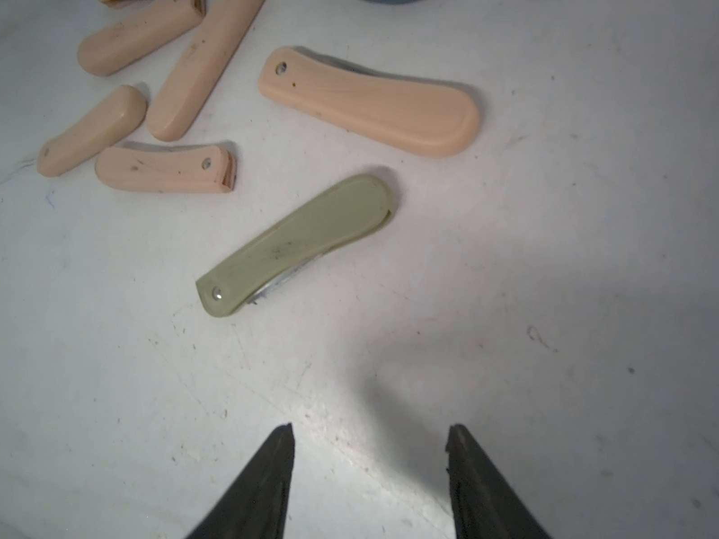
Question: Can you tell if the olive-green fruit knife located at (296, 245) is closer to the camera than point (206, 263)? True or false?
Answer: true

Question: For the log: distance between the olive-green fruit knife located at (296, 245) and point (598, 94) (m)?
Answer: 0.117

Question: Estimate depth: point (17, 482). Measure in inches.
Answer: 8.2

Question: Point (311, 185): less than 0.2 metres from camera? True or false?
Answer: true

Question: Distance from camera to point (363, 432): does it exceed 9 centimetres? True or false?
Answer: true

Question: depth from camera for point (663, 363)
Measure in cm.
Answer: 8.2

